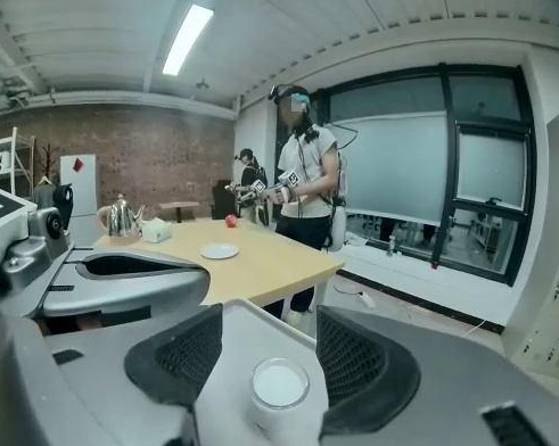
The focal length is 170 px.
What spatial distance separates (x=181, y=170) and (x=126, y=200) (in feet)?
3.761

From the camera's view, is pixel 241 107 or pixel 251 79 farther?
pixel 241 107

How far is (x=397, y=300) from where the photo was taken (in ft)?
4.855

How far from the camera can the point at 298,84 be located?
85.64 inches

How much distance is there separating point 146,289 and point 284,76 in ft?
10.298

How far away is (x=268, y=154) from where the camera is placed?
2935 mm

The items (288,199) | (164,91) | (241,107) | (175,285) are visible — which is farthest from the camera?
(241,107)

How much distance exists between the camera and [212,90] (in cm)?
265.4

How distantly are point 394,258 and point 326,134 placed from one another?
1.542 metres

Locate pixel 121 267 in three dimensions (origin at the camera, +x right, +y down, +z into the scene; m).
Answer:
(-0.117, 0.034, 0.097)

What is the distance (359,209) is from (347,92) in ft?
5.569

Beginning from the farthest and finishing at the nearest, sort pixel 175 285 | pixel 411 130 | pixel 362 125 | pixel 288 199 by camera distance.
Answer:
pixel 362 125
pixel 411 130
pixel 288 199
pixel 175 285

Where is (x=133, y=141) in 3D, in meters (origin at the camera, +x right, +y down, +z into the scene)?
(-2.481, -1.412, 2.232)

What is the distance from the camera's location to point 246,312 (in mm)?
326

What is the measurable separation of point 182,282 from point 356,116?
2.692 m

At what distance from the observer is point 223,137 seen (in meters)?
3.337

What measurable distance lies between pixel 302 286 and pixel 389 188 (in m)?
1.915

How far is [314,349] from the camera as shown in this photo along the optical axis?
242 millimetres

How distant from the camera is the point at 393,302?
1.466 m

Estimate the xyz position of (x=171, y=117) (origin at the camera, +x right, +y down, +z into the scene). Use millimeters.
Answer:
(-1976, -1960, 2556)

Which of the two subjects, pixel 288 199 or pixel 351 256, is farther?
pixel 351 256

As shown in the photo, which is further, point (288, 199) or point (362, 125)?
point (362, 125)

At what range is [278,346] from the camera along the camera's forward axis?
0.249m
